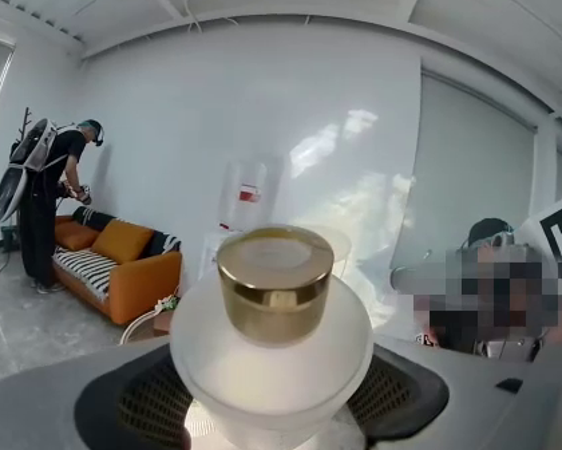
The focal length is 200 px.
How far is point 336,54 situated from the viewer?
131.3 cm

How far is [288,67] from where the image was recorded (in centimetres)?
137.4

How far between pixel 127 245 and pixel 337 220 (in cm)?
165.6

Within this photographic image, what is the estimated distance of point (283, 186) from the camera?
144.6 centimetres

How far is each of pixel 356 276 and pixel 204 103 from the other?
1833 mm

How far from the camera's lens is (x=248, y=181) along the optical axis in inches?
48.22

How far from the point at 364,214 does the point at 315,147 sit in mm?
586

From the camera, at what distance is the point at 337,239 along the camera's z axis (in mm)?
1414

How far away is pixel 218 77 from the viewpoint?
4.789 ft

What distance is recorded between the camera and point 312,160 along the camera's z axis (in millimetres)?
1403

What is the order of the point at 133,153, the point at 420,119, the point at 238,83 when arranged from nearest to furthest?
the point at 420,119
the point at 238,83
the point at 133,153

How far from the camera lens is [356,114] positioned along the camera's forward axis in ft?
4.373

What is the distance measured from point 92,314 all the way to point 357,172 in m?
2.264

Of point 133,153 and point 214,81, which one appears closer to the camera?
point 214,81

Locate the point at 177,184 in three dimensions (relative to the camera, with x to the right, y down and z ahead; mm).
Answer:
(-870, -353, 1568)

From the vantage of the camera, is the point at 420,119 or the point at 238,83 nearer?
the point at 420,119

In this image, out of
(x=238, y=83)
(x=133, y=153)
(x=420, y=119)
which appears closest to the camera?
(x=420, y=119)

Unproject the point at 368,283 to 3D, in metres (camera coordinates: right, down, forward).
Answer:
(0.645, 0.421, 1.392)

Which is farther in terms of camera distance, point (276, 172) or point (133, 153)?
point (133, 153)

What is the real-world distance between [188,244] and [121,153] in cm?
123.1

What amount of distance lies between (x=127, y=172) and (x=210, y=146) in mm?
952

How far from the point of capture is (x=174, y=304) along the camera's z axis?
79.9cm

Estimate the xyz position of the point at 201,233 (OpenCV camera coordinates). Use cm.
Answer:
(-64.5, 6.8, 156.2)
